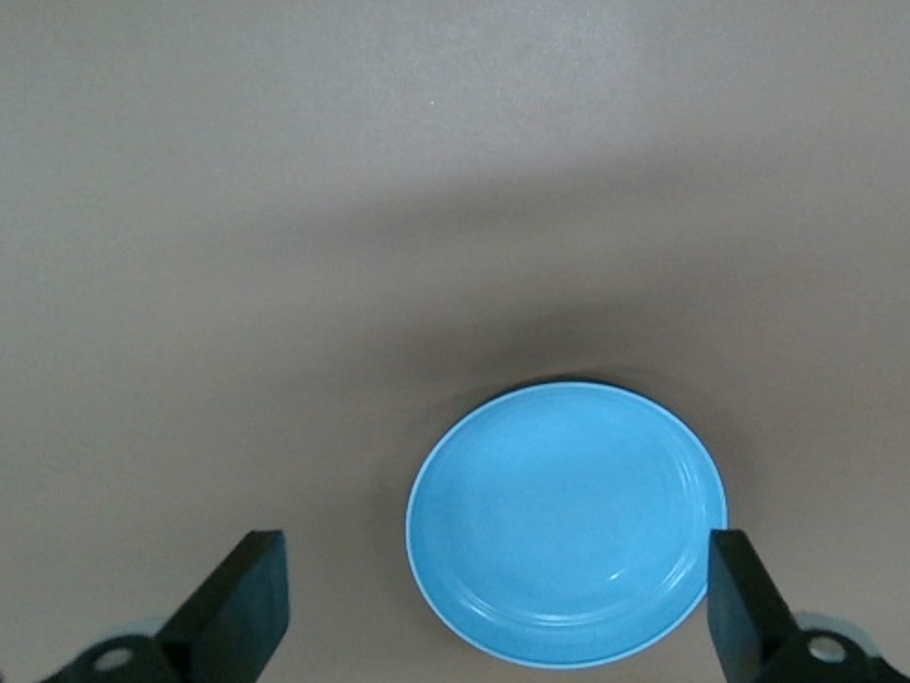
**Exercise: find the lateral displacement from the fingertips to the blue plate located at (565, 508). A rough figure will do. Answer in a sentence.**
It comes to 23 millimeters right.

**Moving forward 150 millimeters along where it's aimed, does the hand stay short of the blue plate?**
Yes

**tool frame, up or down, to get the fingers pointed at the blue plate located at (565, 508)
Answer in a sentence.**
Move the gripper down.

